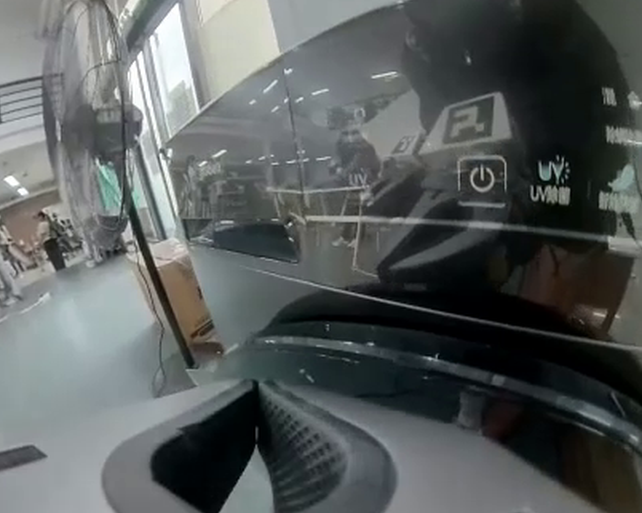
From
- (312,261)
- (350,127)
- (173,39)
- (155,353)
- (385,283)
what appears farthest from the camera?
(173,39)

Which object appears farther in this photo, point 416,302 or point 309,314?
point 309,314

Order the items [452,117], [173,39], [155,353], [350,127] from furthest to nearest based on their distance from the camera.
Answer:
[173,39], [155,353], [350,127], [452,117]

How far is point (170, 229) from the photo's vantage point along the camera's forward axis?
2611 millimetres

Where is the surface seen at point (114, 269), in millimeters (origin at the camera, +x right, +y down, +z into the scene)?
(-2748, 180, 2496)

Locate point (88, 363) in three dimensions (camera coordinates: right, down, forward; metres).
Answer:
(-1.369, 0.680, 0.968)

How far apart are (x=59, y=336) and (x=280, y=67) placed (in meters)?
2.438

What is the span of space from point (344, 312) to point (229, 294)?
0.148 m

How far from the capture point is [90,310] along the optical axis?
154.0 cm

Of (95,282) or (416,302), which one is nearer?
(416,302)

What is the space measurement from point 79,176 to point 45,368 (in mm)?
1510

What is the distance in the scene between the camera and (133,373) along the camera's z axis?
36.87 inches

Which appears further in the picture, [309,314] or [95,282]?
[95,282]

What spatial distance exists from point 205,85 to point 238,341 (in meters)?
2.050

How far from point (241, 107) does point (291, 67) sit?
0.047 m

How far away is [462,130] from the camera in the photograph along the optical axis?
8.3 cm

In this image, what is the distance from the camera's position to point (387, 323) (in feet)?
0.440

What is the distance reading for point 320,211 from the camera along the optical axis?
135 mm

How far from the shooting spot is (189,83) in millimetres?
1553

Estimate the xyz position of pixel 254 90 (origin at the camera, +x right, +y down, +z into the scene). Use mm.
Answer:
(-36, -101, 126)

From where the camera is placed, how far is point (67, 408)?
2.168 feet

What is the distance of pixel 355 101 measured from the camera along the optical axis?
0.328 feet

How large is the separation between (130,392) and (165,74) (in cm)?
260.9
